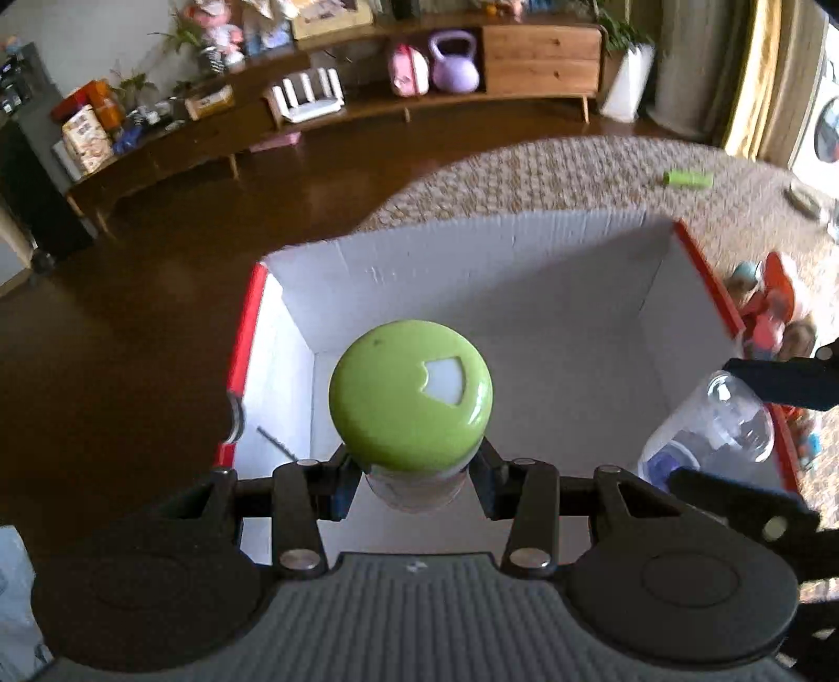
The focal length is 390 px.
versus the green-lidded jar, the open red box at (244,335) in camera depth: farther
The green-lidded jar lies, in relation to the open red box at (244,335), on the right side of it in the image.
